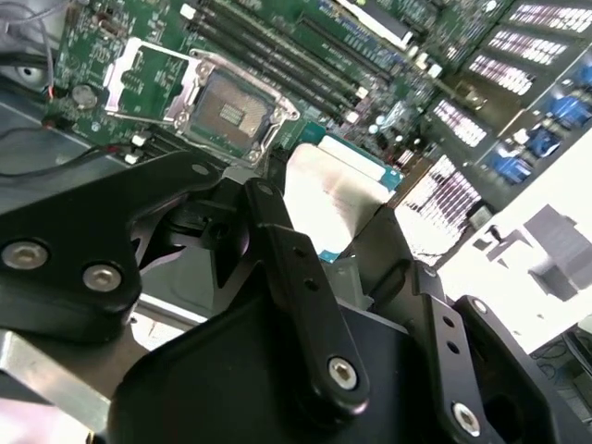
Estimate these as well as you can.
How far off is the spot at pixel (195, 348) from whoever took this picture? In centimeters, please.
6.3 centimeters.

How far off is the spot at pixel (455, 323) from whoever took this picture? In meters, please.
0.094 meters.

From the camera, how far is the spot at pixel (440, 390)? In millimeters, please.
71 millimeters.

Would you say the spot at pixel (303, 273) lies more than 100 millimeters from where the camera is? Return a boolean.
False

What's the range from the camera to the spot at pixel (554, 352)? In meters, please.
1.689 meters.

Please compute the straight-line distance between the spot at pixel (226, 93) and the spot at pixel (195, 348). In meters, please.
0.283 meters.

